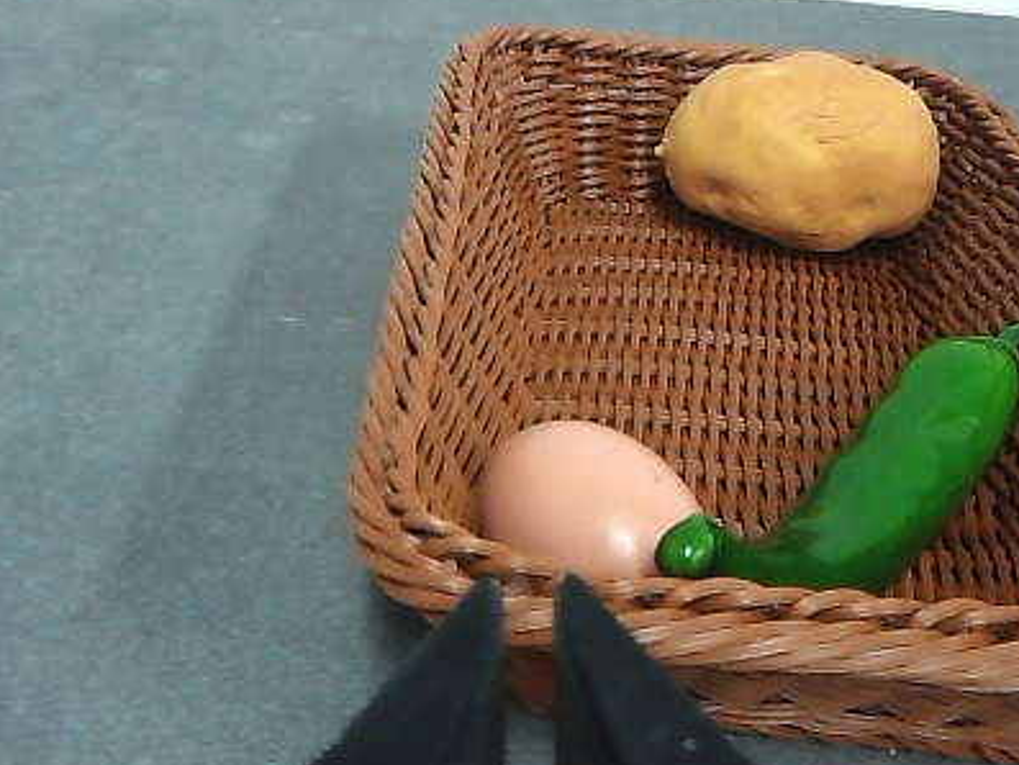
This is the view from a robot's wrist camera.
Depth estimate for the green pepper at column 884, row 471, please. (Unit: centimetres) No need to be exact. Approximately 28cm.
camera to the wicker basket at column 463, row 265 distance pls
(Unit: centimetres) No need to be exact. Approximately 31cm.
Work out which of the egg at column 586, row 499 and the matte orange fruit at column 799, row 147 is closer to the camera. The egg.
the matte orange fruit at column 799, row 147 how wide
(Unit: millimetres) Approximately 91mm.
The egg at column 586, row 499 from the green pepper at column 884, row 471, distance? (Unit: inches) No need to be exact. Approximately 3in.
